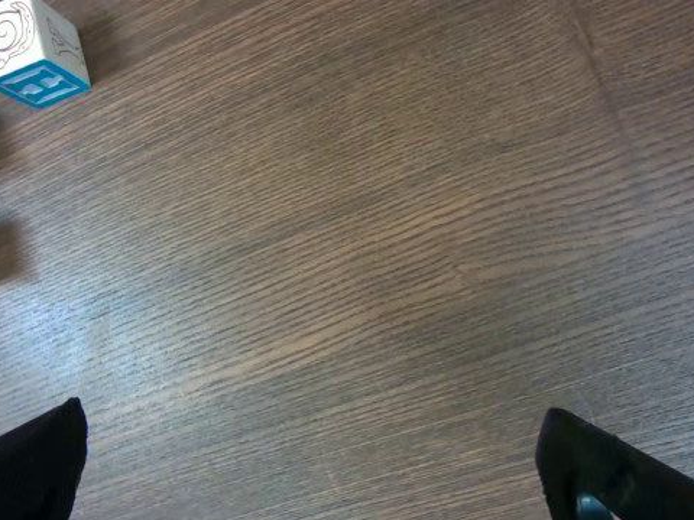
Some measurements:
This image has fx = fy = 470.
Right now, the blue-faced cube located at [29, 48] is 19.0 cm from the gripper tips.
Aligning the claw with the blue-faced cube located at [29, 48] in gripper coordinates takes 11.6 cm to the left and 7.0 cm up.
